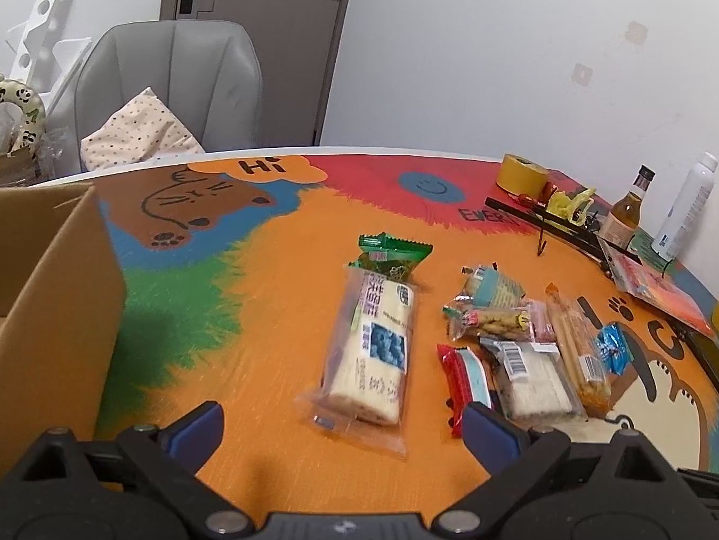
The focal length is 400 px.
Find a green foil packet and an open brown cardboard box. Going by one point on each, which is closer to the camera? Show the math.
Green foil packet: at (390, 253), depth ≈ 28.8 cm
Open brown cardboard box: at (44, 296), depth ≈ 12.0 cm
Comparison: 12.0 < 28.8
Closer to the camera: open brown cardboard box
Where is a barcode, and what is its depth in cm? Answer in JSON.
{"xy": [514, 361], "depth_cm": 24.7}
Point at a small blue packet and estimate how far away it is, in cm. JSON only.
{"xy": [613, 348], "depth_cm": 27.3}
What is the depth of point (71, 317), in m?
0.14
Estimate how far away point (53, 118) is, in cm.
119.3
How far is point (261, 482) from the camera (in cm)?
18.4
